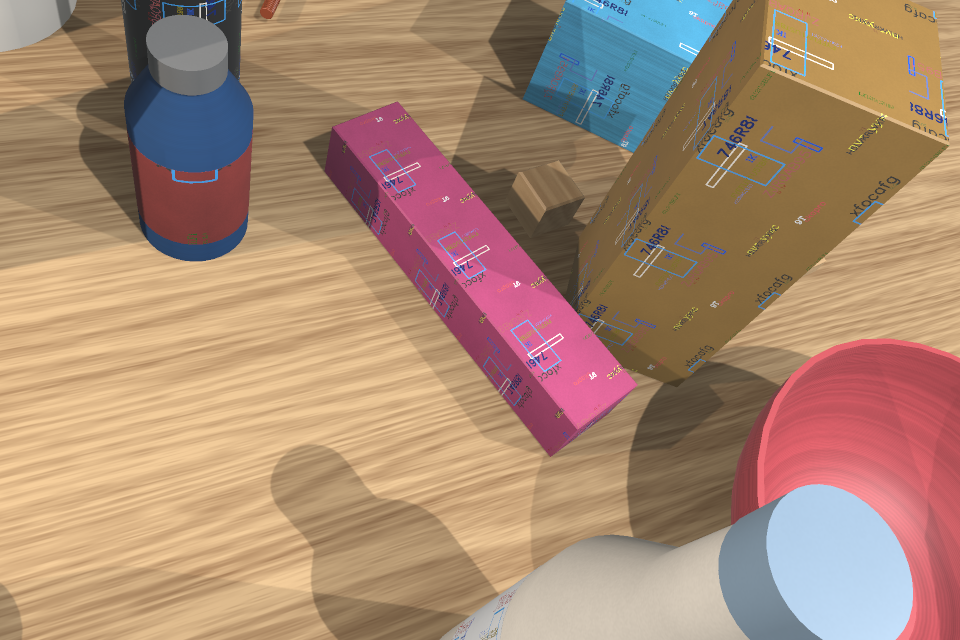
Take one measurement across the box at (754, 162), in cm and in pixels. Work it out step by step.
Real size ≈ 10.0 cm
Edge pixels: (681, 79), (832, 249)
Size in the image = sqrt((832 - 681)^2 + (249 - 79)^2) = 227 px
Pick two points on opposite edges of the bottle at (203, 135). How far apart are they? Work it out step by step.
Real size ≈ 5.1 cm
Edge pixels: (129, 145), (252, 130)
Size in the image = sqrt((252 - 129)^2 + (145 - 130)^2) = 124 px
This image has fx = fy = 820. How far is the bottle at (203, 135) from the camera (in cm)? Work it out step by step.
Distance = focal length * real size / size in the image = 820 * 5.1 / 124 = 33.7 cm
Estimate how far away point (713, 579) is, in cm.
16.3
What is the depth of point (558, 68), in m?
0.492
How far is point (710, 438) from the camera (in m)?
0.434
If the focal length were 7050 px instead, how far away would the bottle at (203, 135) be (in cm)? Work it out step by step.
Distance = focal length * real size / size in the image = 7050 * 5.1 / 124 = 290.0 cm
